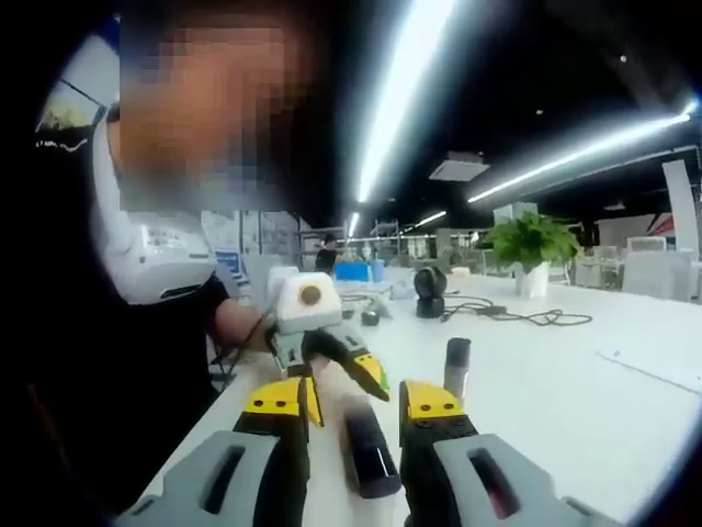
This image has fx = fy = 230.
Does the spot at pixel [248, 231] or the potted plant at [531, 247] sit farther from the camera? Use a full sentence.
Between the spot at pixel [248, 231] and the potted plant at [531, 247], the greater distance from the camera belongs to the spot at pixel [248, 231].
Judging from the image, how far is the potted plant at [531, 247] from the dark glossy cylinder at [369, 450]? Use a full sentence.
The segment joining the potted plant at [531, 247] and the dark glossy cylinder at [369, 450] has a length of 79.6 centimetres.
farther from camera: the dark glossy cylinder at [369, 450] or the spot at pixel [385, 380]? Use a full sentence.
Of the dark glossy cylinder at [369, 450] and the spot at pixel [385, 380], the more remote from the camera is the spot at pixel [385, 380].
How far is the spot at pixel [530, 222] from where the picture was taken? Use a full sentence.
Relative to the camera, the spot at pixel [530, 222] sits at a depth of 64.6 centimetres.
